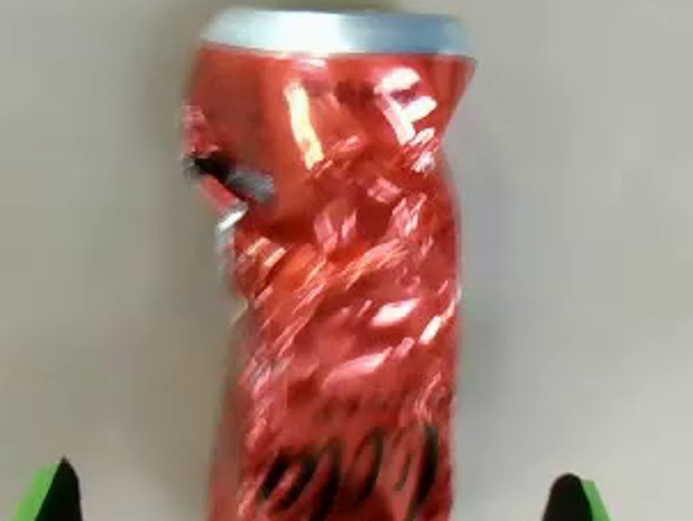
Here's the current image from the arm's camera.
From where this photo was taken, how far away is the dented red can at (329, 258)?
14.2 cm
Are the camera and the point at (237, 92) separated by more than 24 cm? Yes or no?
No
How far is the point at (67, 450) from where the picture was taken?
18.6 cm
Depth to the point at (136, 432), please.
18.9 cm
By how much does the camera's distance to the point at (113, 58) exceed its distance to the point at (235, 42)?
3.3 cm
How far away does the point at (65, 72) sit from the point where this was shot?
16.6 cm
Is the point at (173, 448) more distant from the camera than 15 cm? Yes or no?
Yes
